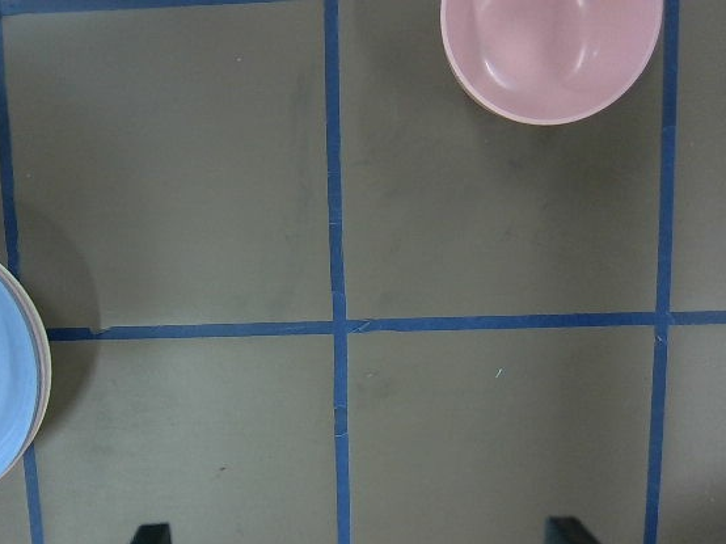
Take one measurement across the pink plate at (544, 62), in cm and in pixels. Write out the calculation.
Actual size ≈ 12.5 cm
Opposite edges: (450, 62), (646, 62)
Size in pixels = 646 - 450 = 196 px
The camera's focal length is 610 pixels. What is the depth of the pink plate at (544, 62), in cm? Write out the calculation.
Depth = focal length · actual size / size in pixels = 610 · 12.5 / 196 = 38.9 cm
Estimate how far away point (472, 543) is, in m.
0.474
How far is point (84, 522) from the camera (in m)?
0.487
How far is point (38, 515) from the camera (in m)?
0.488
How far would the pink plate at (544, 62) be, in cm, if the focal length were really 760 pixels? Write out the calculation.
Depth = focal length · actual size / size in pixels = 760 · 12.5 / 196 = 48.5 cm
